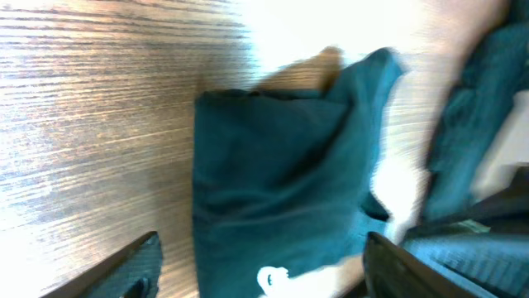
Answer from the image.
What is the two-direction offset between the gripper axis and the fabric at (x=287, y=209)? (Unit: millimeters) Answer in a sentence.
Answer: The sideways and vertical offset from the gripper's axis to the fabric at (x=287, y=209) is 15 mm to the right and 40 mm down.
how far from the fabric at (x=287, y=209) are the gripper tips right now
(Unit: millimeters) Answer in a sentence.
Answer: The straight-line distance between the gripper tips and the fabric at (x=287, y=209) is 82 mm.
